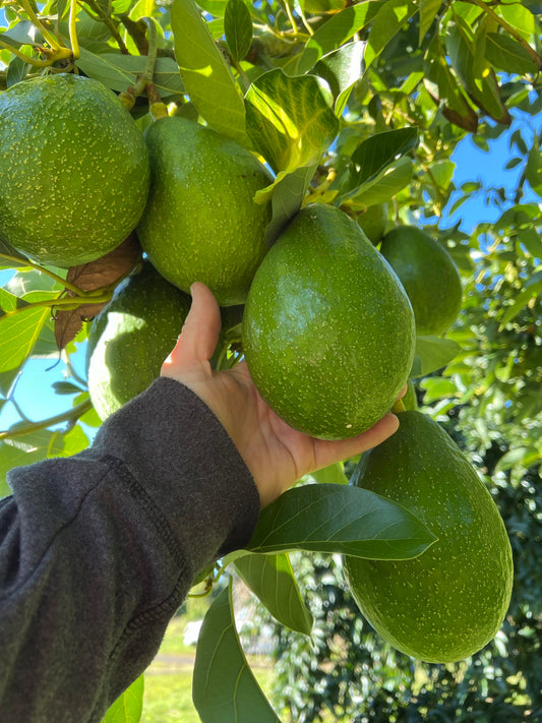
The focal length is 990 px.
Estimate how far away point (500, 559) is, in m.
0.62
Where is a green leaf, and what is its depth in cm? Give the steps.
Pixel: (339, 525)
Edges: (259, 519), (432, 535)
Size in pixels = √((432 - 259)² + (535 - 519)²) = 174 px
Real size ≈ 9.7 cm
Depth = focal length × real size / size in pixels = 990 × 9.7 / 174 = 55.2 cm
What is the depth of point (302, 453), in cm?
63.5
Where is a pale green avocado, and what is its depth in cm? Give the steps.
Pixel: (452, 566)
Edges: (419, 412), (447, 662)
Size in pixels = √((447 - 419)² + (662 - 412)²) = 252 px
Real size ≈ 15.6 cm
Depth = focal length × real size / size in pixels = 990 × 15.6 / 252 = 61.3 cm
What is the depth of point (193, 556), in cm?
53.9
